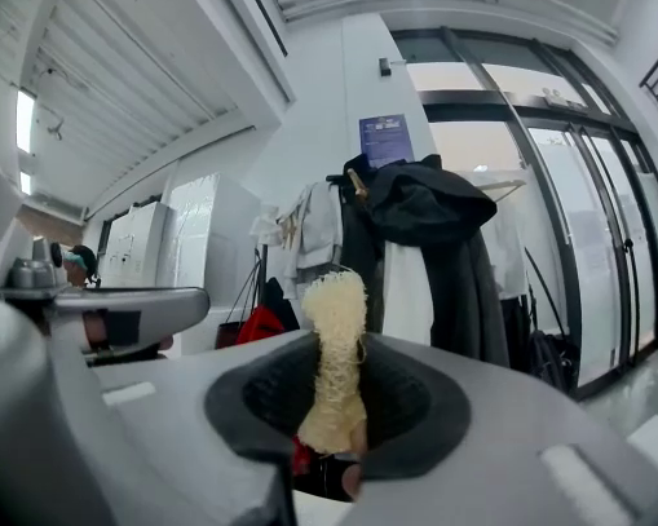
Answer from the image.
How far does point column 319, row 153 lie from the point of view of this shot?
About 113.7 centimetres.
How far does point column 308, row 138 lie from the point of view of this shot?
About 118.7 centimetres.
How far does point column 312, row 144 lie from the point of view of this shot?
About 117.0 centimetres.
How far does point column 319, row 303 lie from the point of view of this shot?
About 10.8 centimetres.
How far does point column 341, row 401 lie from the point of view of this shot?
About 10.3 centimetres.
